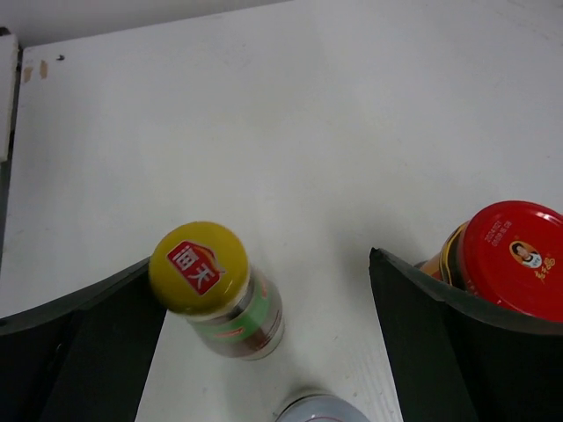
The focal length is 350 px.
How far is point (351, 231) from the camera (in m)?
0.317
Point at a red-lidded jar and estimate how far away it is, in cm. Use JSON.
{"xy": [503, 257], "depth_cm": 16.7}
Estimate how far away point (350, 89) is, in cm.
38.8
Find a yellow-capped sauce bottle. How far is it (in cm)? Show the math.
Position in the image: (204, 279)
Opposite edges: (190, 322), (249, 262)
Size in the image = √((249 - 190)² + (322 - 262)²) = 84 px
Actual size ≈ 2.7 cm
Distance = focal length × actual size / size in the image = 350 × 2.7 / 84 = 11.3 cm
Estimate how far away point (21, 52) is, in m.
0.432
